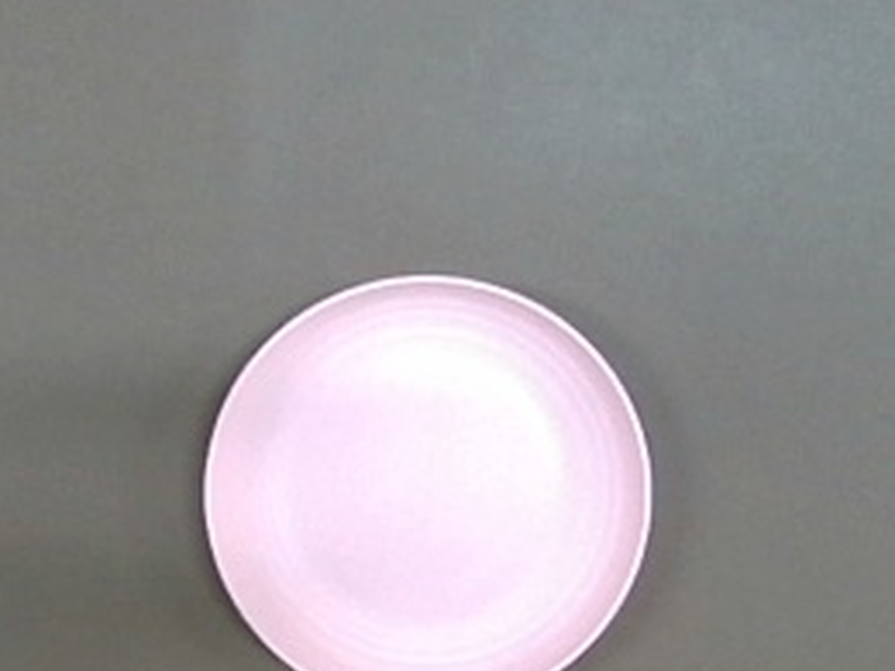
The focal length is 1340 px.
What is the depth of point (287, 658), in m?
0.598
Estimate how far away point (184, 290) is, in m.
0.596
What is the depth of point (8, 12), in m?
0.578
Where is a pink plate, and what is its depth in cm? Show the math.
Pixel: (428, 490)
Endpoints: (208, 493), (648, 493)
Span in the image = 648 − 208 = 440 px
Real span ≈ 19.4 cm
Distance = focal length × real span ÷ span in the image = 1340 × 19.4 ÷ 440 = 59.1 cm
